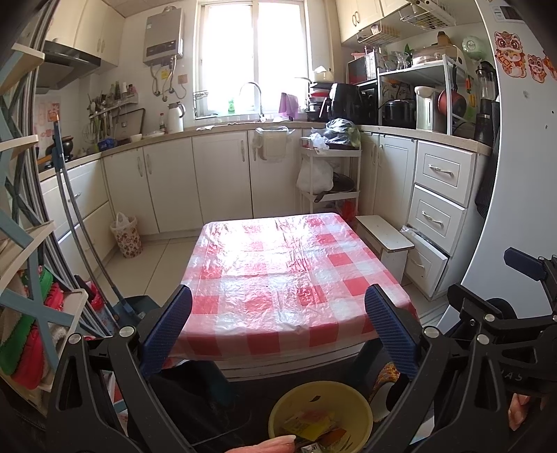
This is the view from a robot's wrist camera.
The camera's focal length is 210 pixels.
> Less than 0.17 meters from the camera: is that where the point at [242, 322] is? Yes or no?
No
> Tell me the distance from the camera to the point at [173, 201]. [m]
1.37 meters, roughly.
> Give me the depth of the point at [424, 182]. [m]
Looks like 0.81 meters.
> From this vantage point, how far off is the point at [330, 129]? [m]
Looks like 1.20 meters.
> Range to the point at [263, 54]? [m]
It's roughly 1.51 meters from the lens.
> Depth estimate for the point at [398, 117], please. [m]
Around 1.11 meters.
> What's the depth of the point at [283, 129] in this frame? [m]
1.21 meters or so.
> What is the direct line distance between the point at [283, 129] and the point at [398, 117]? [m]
Roughly 0.77 meters.
